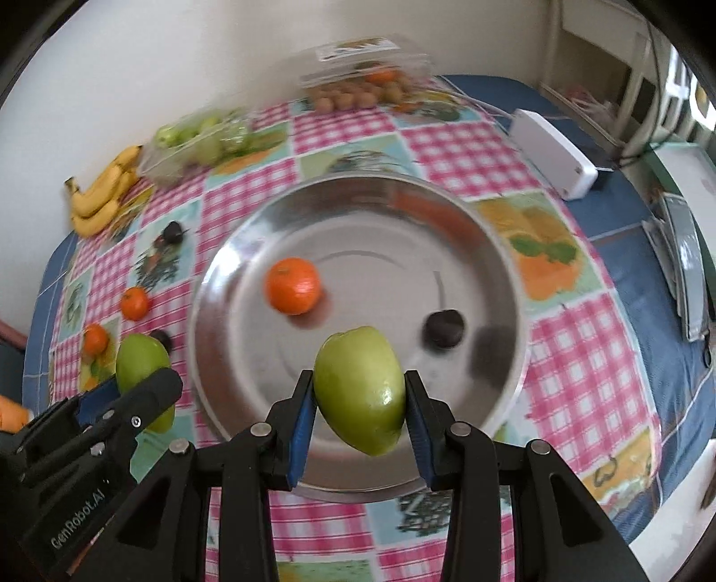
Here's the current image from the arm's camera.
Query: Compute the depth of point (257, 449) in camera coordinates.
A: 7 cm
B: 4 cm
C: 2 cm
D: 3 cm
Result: A
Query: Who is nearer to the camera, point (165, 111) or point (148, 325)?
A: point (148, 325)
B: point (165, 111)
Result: A
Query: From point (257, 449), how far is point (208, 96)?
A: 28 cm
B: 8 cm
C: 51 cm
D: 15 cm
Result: C
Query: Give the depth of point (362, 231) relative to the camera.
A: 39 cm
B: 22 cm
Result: B
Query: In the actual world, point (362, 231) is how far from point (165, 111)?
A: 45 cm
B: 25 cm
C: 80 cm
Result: A
